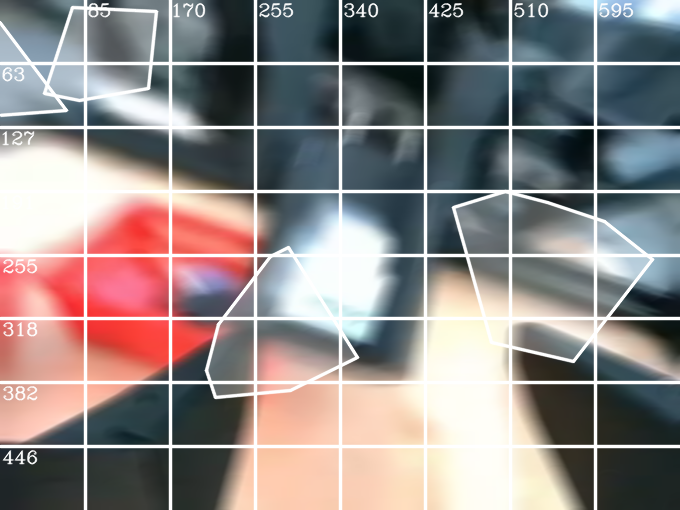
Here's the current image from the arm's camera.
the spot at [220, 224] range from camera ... 35.1 cm
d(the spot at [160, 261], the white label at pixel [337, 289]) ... 28.7 cm
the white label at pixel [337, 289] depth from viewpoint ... 10.1 cm
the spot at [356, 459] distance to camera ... 28.0 cm
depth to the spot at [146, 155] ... 49.4 cm
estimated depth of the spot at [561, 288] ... 48.3 cm
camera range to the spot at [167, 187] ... 47.4 cm
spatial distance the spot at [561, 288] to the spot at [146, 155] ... 46.5 cm
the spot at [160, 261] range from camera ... 35.4 cm
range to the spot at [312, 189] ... 10.2 cm
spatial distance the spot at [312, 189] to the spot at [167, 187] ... 41.3 cm
